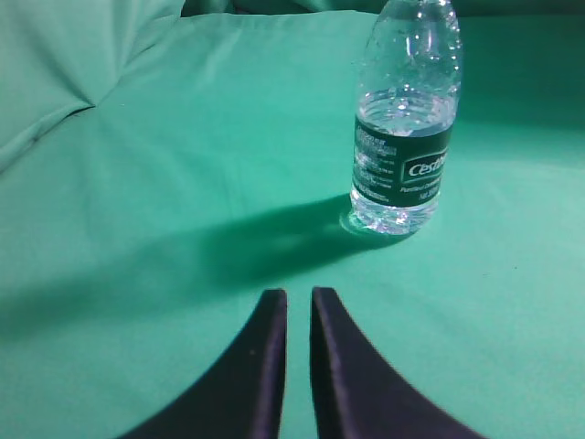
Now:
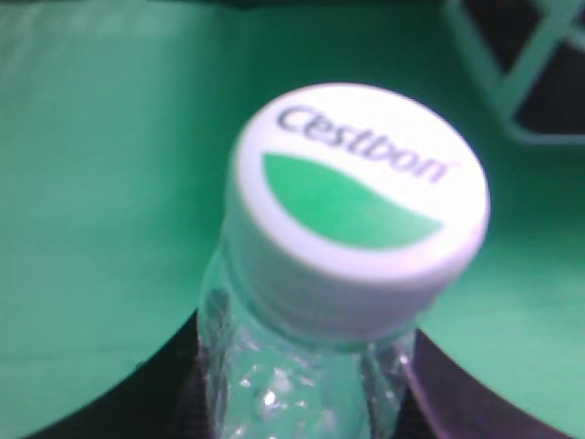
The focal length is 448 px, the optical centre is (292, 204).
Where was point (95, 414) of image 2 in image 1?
on the gripper
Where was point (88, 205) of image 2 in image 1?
[320, 102]
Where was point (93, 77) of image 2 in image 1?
[322, 45]
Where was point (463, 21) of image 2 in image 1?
out of view
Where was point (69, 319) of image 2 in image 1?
[311, 150]
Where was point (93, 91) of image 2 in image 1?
[322, 52]
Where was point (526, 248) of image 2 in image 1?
out of view
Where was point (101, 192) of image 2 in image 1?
[328, 97]
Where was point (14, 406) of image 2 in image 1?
[279, 181]
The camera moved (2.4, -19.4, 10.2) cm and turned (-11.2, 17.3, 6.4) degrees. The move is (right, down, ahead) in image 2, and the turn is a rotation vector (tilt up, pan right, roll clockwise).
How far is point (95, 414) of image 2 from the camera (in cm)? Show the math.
Same point in image 1: it moves with the camera, so can't triangulate
Estimated depth ~ 6.3 cm
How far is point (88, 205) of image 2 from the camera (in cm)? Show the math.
Same point in image 1: (320, 102)
Lens distortion: small
Corrected for the turn = (320, 102) rotated by (11.2, -17.3, -6.4) degrees = (161, 4)
Parallax in y = 4 - 205 = -201 px
Pixels from centre = 4 - 204 = -200 px
Depth = (focal length * move down - pixels from centre * move ahead) / parallax = (448 * (-19.4) - (-200) * 10.2) / (-201) = (-8691.2 - (-2040)) / (-201) = -6651.2 / (-201) = 33.1 cm
